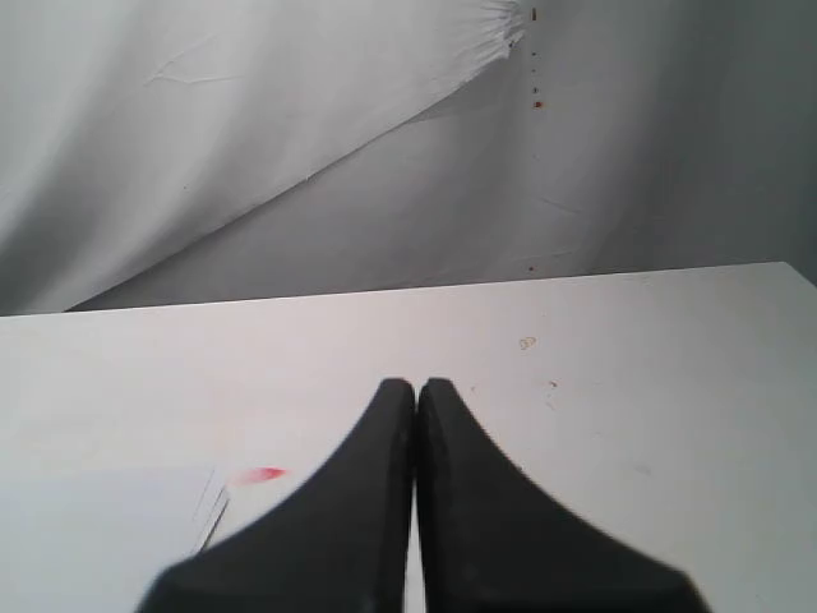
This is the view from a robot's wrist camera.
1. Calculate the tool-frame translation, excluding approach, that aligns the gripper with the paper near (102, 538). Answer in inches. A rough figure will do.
You'd move 7 in to the left and 8 in down.
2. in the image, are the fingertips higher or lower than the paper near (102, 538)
In the image, the fingertips appear higher than the paper near (102, 538).
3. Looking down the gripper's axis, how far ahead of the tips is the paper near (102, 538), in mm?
That'd be 212 mm.
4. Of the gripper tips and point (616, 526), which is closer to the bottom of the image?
Point (616, 526) is closer to the bottom edge than the gripper tips.
